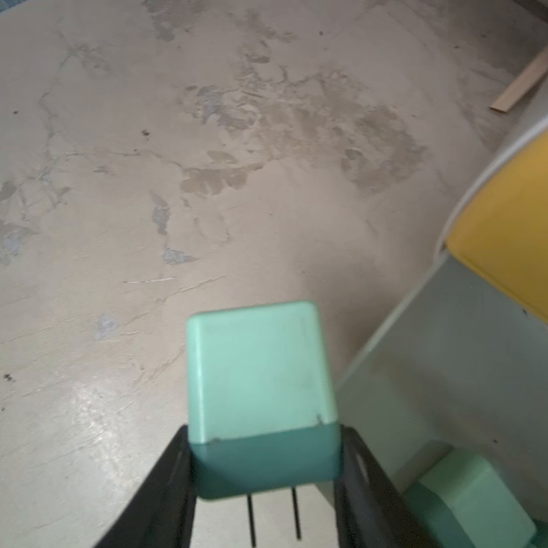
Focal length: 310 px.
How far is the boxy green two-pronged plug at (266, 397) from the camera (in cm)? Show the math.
Physical span ~ 3.9 cm
Edges: (188, 408), (332, 389)
Apparent span = sqrt((332 - 188)**2 + (408 - 389)**2) = 145 px
Depth = focal length * physical span / apparent span = 310 * 3.9 / 145 = 8.3 cm
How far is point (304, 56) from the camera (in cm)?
32.4
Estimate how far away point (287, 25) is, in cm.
34.1
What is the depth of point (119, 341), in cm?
22.8
